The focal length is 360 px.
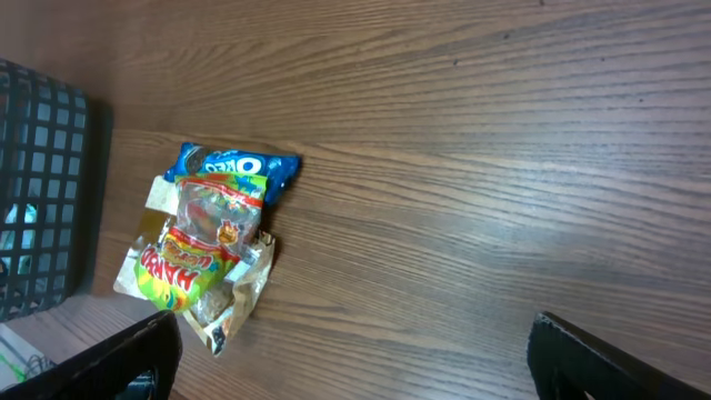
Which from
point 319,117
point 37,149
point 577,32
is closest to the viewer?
point 577,32

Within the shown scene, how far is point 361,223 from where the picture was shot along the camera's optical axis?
14.32 inches

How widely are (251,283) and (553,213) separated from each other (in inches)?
12.17

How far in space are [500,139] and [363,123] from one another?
5.25 inches

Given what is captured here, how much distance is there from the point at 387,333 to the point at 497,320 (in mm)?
102

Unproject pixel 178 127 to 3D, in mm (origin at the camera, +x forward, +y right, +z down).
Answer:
(514, -249, -102)

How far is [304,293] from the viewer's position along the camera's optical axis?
1.284 feet

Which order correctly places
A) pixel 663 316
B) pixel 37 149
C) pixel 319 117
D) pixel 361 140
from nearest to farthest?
1. pixel 663 316
2. pixel 361 140
3. pixel 319 117
4. pixel 37 149

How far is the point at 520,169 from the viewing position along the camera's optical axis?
0.297 meters

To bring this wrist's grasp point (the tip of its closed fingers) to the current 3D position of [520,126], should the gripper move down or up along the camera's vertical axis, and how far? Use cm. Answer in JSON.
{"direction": "up", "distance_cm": 9.5}

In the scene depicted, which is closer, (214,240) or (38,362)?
(214,240)

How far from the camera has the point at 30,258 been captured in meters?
0.516

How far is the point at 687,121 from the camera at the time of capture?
248 mm

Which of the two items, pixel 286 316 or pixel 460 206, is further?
pixel 286 316

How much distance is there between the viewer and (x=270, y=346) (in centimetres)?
41.0

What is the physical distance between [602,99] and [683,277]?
137 mm

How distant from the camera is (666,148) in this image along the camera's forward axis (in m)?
0.252

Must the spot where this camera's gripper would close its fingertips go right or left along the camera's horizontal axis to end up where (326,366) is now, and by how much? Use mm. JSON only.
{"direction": "left", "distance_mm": 27}

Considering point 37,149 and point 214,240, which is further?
point 37,149

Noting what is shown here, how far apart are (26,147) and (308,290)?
449 millimetres

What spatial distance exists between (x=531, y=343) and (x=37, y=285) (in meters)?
0.681

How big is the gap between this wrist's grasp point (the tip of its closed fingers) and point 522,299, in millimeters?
244

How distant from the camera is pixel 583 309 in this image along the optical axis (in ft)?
0.885

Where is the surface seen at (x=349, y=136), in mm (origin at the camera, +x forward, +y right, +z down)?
(377, -3, -65)

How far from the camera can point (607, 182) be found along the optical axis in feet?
0.879

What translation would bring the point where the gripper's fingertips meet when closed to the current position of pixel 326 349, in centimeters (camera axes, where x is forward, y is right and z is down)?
(28.0, -2.7, 12.3)

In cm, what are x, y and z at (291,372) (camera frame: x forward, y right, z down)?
(39.4, -6.6, 19.2)
